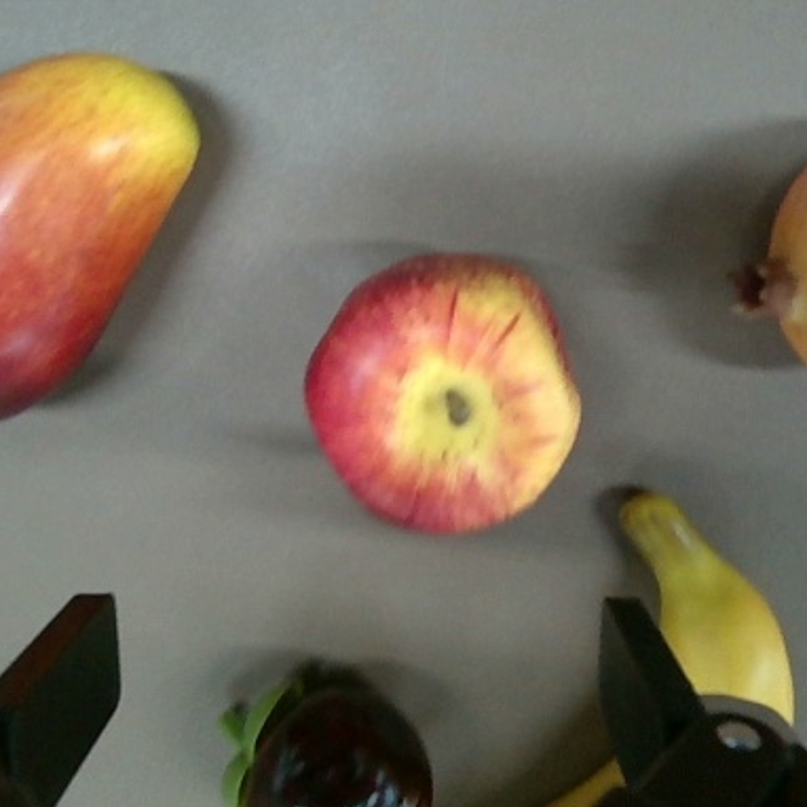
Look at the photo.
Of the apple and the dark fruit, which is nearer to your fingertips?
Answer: Of the dark fruit and the apple, the fingertips are closer to the apple.
